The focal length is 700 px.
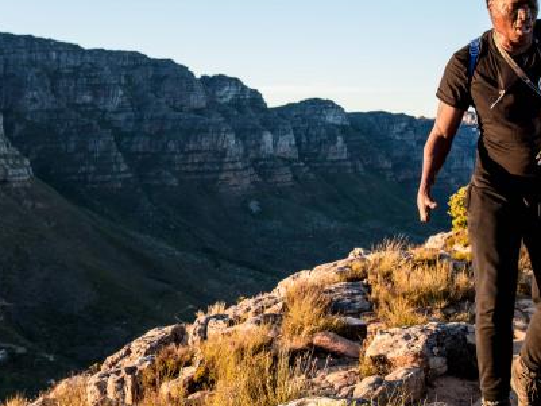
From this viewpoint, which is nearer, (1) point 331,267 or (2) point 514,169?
(2) point 514,169

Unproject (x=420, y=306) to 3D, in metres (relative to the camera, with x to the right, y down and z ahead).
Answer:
(1.59, 1.10, 7.39)

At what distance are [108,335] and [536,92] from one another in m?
72.3

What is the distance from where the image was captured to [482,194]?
148 inches

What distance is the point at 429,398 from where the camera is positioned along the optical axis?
4886 mm

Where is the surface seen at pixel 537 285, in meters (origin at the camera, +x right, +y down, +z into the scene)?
(1.50, 0.46, 3.91)

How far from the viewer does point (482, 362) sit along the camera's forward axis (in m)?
3.92

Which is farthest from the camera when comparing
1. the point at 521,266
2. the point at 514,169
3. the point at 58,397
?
the point at 521,266

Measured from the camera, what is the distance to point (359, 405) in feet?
12.7

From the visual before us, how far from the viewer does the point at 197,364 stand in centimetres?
650

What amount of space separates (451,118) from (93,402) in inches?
171

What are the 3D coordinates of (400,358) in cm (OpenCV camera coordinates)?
(99, 119, 535)

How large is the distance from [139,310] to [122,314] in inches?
76.7

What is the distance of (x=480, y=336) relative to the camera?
3.91m

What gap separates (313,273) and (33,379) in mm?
52898

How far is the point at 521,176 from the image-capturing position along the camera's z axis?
3.64 meters

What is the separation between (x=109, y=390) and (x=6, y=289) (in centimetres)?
7832

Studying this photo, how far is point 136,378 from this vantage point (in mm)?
6891

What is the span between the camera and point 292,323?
6.81 m

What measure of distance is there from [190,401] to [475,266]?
8.23ft

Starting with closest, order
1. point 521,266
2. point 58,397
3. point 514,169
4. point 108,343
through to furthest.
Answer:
point 514,169, point 58,397, point 521,266, point 108,343

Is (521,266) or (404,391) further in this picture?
(521,266)

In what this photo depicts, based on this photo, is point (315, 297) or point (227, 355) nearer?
point (227, 355)
